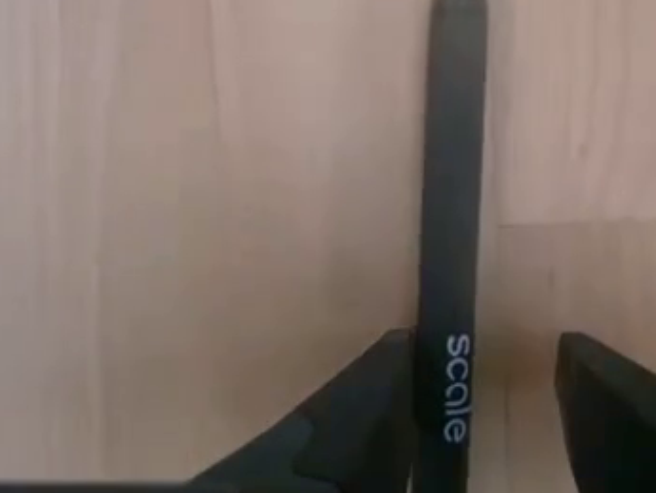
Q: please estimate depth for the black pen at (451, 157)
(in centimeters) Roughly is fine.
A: 9 cm.
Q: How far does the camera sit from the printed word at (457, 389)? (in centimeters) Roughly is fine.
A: 9 cm.
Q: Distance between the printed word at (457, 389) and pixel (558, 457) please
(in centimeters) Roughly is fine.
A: 2 cm.
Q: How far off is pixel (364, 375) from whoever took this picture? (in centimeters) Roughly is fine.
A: 8 cm.
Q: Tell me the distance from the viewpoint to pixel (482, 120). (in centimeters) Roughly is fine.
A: 9 cm.
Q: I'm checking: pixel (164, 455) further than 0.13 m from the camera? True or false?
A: False.
